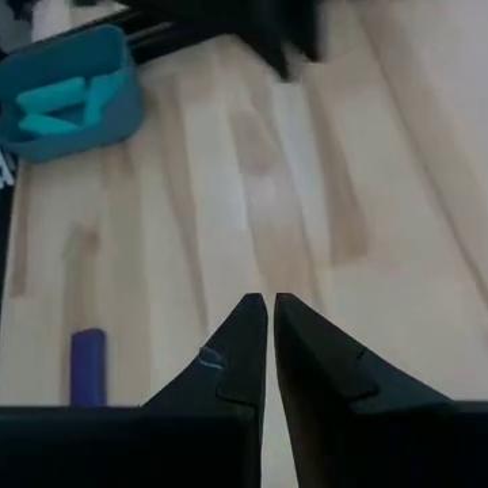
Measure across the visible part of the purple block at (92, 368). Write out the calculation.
Physical size: about 2.6 cm
Opposite edges: (71, 368), (105, 368)
Apparent size = 105 - 71 = 34 px
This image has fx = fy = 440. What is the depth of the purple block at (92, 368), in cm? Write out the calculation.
Depth = focal length * physical size / apparent size = 440 * 2.6 / 34 = 33.6 cm
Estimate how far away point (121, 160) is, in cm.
42.8
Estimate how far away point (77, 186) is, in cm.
42.9
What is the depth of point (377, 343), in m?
0.292
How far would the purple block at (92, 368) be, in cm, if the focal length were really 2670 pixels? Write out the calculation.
Depth = focal length * physical size / apparent size = 2670 * 2.6 / 34 = 204.2 cm
